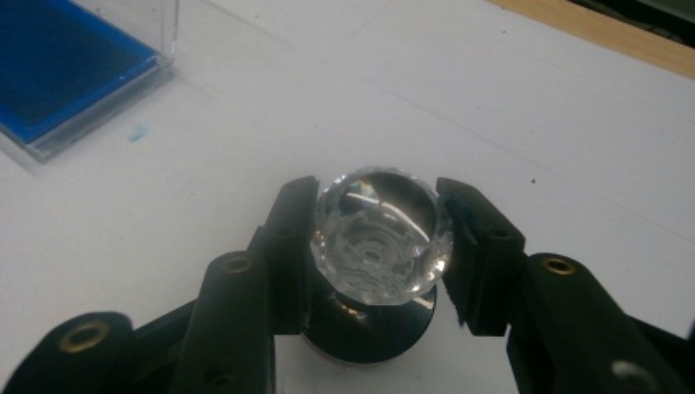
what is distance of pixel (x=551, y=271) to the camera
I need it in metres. roughly 0.068 m
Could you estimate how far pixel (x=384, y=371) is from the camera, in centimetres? roughly 14.6 cm
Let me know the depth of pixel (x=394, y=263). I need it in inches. roughly 3.3 in
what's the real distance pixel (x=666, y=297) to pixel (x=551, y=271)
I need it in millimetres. roughly 164 mm
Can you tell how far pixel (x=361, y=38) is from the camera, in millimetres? roughly 261 mm
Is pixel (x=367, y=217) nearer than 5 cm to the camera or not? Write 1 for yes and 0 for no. 0
